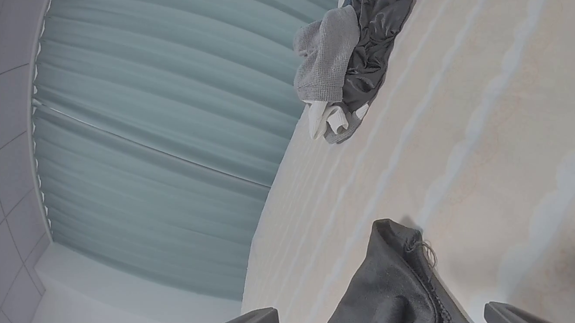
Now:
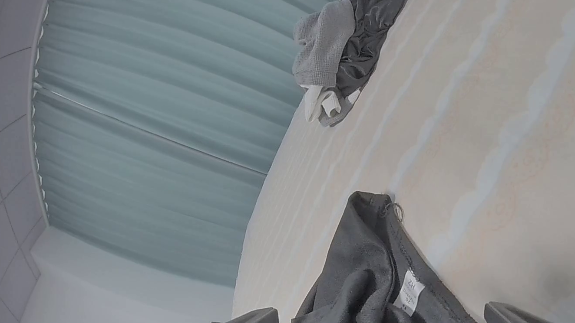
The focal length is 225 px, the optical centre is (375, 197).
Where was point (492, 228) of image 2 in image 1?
[551, 289]
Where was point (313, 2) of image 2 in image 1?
[312, 11]
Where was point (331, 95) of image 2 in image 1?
[337, 110]
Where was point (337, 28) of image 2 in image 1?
[341, 38]
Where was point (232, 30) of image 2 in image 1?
[230, 43]
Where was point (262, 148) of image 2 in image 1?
[265, 161]
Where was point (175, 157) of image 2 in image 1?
[178, 172]
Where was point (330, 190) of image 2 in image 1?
[342, 216]
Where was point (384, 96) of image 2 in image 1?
[398, 113]
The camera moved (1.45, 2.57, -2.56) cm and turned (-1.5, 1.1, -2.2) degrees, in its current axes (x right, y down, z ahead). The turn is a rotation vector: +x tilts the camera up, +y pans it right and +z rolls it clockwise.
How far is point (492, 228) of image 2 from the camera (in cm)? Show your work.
In image 1: (551, 289)
Lens distortion: too large to triangulate
Depth by eye ≈ 10.8 cm
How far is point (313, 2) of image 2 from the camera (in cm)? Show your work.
In image 1: (312, 11)
Lens distortion: too large to triangulate
Depth by eye ≈ 112.5 cm
